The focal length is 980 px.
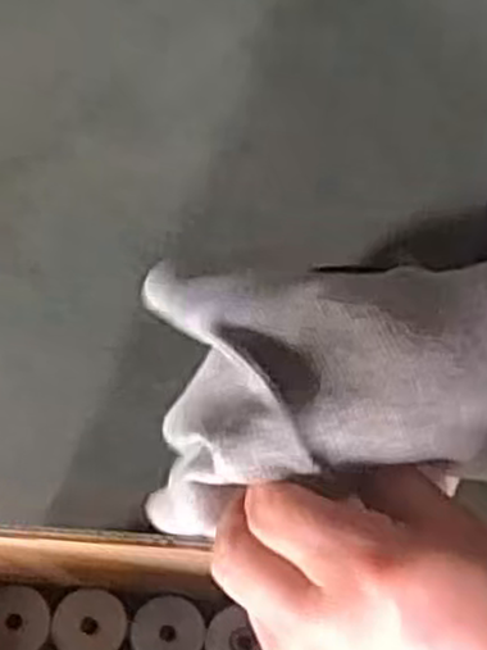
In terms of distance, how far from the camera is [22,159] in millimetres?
855

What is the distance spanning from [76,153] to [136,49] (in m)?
0.118

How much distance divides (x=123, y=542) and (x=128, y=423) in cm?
29.2

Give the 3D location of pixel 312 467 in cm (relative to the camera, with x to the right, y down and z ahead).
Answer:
(1.9, 4.0, 27.0)

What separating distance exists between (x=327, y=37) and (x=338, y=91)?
0.052 meters

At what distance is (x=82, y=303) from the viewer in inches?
32.14

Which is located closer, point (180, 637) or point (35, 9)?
point (180, 637)

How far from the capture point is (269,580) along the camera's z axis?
258 millimetres

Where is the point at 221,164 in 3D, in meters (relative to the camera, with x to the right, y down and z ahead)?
(-0.017, -0.128, 0.833)

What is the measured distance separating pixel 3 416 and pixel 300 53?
1.278ft

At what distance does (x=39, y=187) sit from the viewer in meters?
0.839

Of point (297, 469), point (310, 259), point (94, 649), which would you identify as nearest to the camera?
point (297, 469)

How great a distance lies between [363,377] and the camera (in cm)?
27.6

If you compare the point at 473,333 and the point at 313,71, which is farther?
the point at 313,71

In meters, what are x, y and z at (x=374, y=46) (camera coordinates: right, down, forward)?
(0.112, -0.231, 0.865)

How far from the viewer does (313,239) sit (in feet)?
2.596

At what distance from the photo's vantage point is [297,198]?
804mm

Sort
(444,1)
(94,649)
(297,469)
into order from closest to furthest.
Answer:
(297,469), (94,649), (444,1)

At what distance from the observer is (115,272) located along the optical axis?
0.812 m

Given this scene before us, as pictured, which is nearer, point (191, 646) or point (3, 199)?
point (191, 646)

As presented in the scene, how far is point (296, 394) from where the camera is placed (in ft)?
0.913

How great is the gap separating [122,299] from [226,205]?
11.2cm

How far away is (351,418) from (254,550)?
0.046 m
